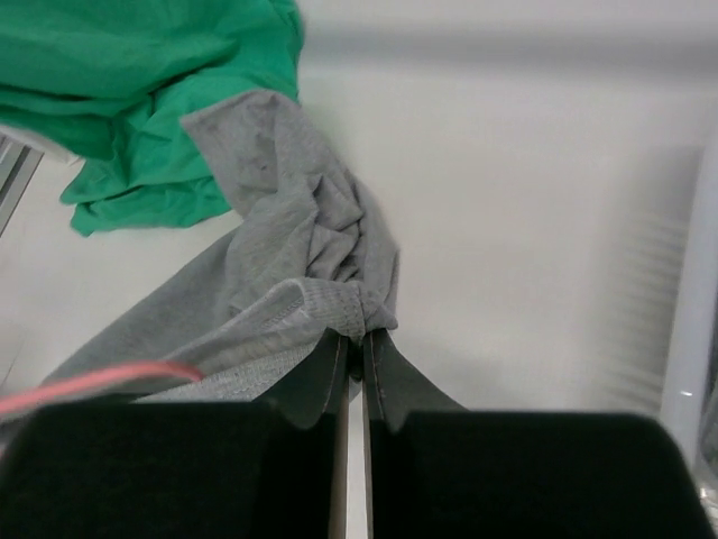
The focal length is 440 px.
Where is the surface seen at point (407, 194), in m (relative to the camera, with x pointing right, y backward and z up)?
(0.041, -0.379, 0.070)

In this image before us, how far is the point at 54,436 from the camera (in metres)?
0.03

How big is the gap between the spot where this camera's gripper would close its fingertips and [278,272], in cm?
19.4

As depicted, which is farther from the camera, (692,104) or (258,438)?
(692,104)

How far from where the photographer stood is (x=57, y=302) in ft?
1.60

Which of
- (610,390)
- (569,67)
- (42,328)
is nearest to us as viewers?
(610,390)

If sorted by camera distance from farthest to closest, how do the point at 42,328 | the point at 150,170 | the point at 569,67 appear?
1. the point at 42,328
2. the point at 150,170
3. the point at 569,67

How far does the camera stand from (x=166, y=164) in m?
0.42

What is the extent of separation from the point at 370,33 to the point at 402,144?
146 mm

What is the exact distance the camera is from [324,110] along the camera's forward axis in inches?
17.35

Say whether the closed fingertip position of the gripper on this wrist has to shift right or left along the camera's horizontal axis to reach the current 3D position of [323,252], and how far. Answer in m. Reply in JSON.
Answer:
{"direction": "left", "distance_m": 0.027}

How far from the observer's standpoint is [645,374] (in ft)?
0.92

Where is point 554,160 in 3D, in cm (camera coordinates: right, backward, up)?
(15.4, -34.5, 9.1)

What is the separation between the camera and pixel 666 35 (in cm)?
34.6

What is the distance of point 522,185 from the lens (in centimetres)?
34.7

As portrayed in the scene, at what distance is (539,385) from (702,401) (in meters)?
0.12

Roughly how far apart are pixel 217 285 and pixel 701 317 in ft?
1.05

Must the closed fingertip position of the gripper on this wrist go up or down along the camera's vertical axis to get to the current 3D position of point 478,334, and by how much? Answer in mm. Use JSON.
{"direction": "down", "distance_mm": 26}

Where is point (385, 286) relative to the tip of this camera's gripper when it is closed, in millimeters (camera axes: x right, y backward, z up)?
(21, -199, 8)

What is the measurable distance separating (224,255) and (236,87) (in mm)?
166

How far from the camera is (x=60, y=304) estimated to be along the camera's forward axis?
48.6 centimetres

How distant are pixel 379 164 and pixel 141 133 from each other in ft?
0.78

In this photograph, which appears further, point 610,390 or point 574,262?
point 574,262

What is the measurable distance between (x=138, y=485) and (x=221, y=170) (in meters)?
0.41

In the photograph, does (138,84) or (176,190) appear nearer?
(138,84)

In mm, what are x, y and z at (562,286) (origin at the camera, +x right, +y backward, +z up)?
(146, -314, -8)

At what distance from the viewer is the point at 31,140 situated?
20.34 inches
